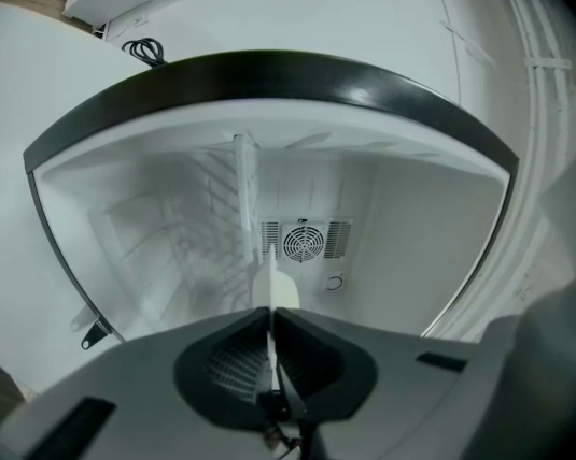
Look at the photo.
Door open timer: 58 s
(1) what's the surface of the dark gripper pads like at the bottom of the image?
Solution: They have a ribbed texture with rows of fine ridges.
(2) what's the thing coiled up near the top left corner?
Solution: A black cable.
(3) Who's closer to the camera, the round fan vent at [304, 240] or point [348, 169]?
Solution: point [348, 169]
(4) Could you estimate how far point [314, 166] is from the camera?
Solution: about 25.9 cm
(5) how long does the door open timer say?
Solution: 58 seconds.
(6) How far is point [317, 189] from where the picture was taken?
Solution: about 27.9 cm
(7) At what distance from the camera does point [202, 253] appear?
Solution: about 30.9 cm
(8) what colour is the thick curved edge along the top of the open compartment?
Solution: It's black.
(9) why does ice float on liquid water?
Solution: Ice is less dense than liquid water because its molecules are spaced further apart in the crystal.
